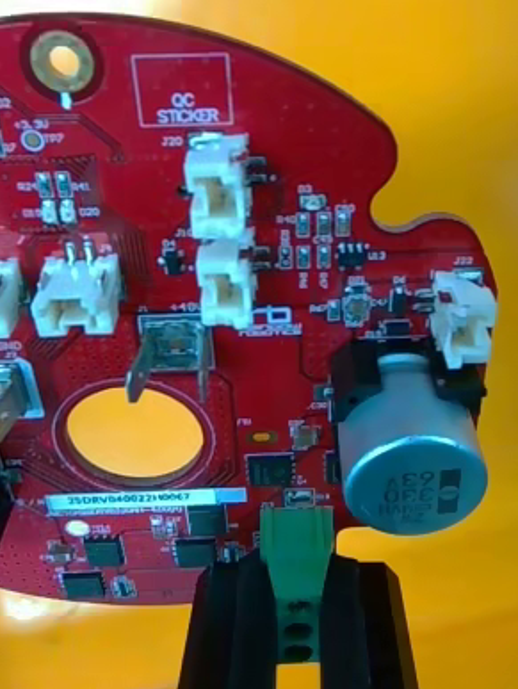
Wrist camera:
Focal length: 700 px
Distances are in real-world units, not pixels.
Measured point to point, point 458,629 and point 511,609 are 0.02 m apart.
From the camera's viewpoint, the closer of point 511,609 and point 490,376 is point 490,376.
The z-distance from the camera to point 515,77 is 0.20 m.
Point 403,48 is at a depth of 0.20 m.
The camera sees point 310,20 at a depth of 0.19 m.
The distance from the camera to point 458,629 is 0.28 m.
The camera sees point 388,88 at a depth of 0.20 m.
